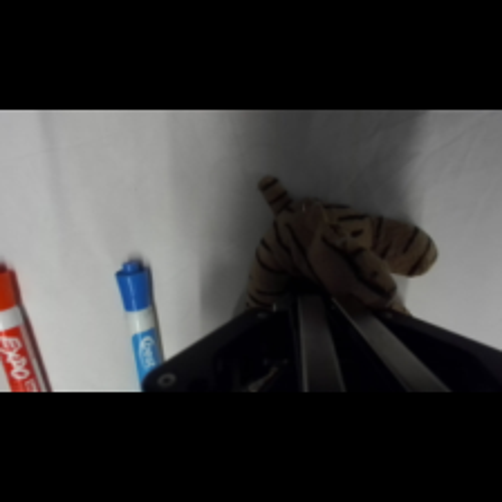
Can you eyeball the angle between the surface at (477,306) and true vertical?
90 degrees

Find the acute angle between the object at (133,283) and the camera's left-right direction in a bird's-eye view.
83 degrees

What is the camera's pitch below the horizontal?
77 degrees

